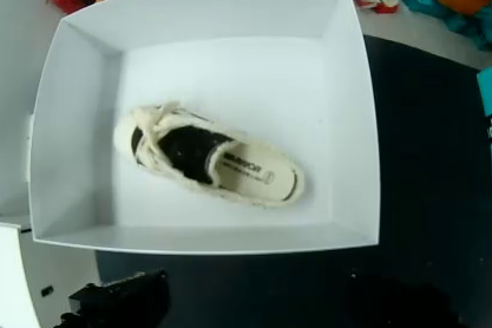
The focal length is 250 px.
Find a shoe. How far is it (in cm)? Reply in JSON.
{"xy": [177, 145], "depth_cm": 28.2}
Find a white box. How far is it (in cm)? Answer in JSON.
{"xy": [258, 52], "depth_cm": 33.9}
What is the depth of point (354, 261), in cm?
34.7
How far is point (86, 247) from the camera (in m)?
0.20
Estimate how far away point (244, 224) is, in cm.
34.3
